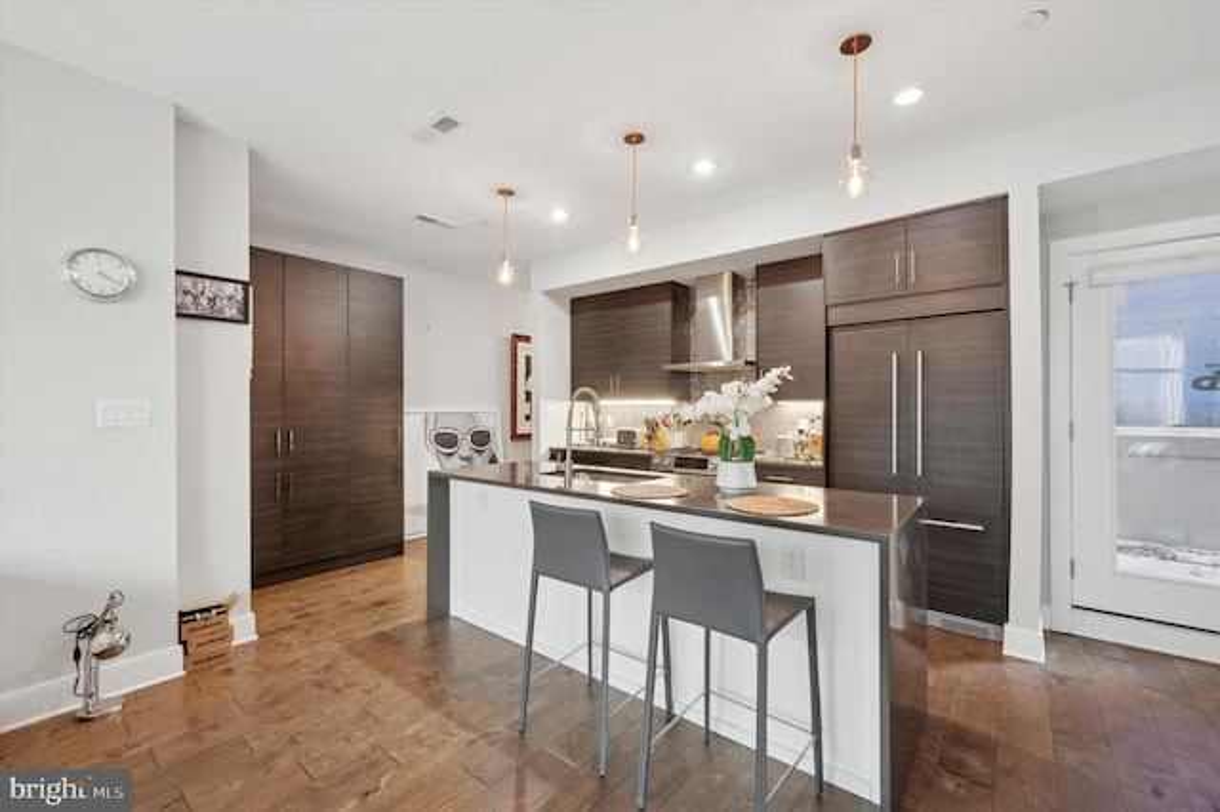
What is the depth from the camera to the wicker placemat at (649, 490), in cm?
252.1
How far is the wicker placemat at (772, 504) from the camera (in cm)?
211.3
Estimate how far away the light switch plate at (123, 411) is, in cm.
256.4
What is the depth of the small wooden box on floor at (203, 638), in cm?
284.0
